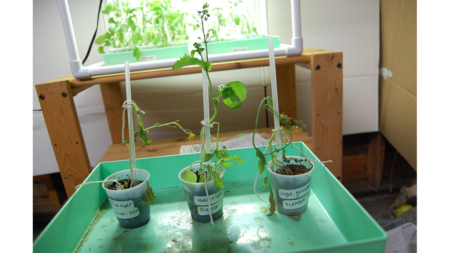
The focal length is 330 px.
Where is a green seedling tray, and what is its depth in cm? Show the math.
Pixel: (184, 49)
Endpoints: (103, 59), (279, 41)
Apparent size = √((279 − 103)² + (59 − 41)²) = 177 px
Actual size ≈ 39.2 cm
Distance = focal length × actual size / apparent size = 330 × 39.2 / 177 = 73.1 cm
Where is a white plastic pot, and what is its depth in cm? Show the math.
Pixel: (130, 200)
Endpoints: (127, 169), (133, 227)
Apparent size = √((133 − 127)² + (227 − 169)²) = 58 px
Actual size ≈ 8.1 cm
Distance = focal length × actual size / apparent size = 330 × 8.1 / 58 = 46.1 cm
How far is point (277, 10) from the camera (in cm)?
97.8
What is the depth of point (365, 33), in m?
0.993
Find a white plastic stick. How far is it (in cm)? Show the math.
Pixel: (130, 119)
Endpoints: (126, 60), (134, 185)
Apparent size = √((134 − 126)² + (185 − 60)²) = 125 px
Actual size ≈ 17.7 cm
Distance = focal length × actual size / apparent size = 330 × 17.7 / 125 = 46.7 cm
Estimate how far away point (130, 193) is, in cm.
45.2
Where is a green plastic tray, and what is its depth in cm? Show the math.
Pixel: (227, 231)
Endpoints: (54, 218), (370, 218)
Apparent size = 370 − 54 = 316 px
Actual size ≈ 43.1 cm
Distance = focal length × actual size / apparent size = 330 × 43.1 / 316 = 45.0 cm
